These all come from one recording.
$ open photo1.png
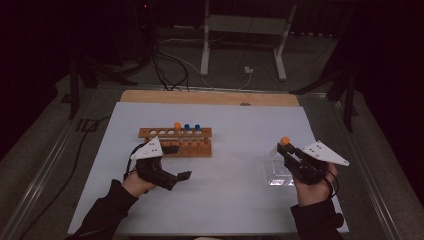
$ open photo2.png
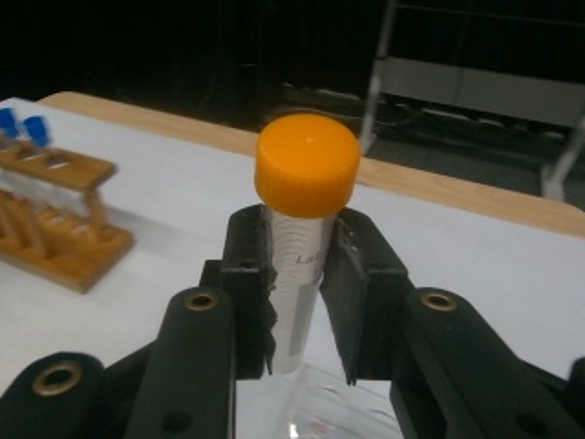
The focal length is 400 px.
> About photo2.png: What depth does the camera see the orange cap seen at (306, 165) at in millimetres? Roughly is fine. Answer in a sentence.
The depth is 61 mm.
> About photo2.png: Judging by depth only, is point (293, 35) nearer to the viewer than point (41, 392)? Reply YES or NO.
NO
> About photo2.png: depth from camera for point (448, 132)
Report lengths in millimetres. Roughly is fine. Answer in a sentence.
It's 1996 mm away.
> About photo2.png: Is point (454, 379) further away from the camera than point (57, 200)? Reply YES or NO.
NO
